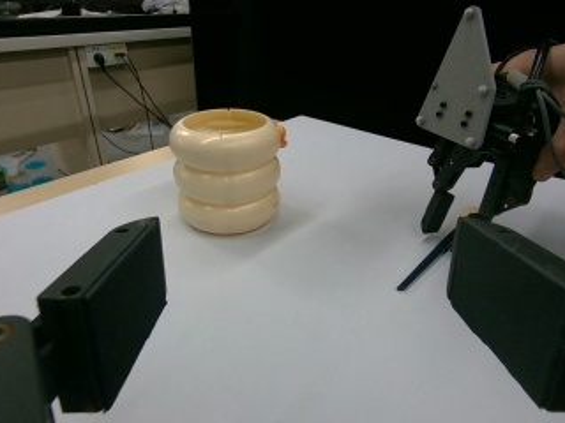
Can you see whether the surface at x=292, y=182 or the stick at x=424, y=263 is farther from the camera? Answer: the surface at x=292, y=182
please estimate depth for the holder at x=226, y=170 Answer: approx. 32.9 cm
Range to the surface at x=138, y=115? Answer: approx. 169.2 cm
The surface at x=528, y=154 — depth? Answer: approx. 27.5 cm
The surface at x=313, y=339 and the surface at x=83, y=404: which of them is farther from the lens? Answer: the surface at x=313, y=339
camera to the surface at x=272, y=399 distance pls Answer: approx. 22.1 cm
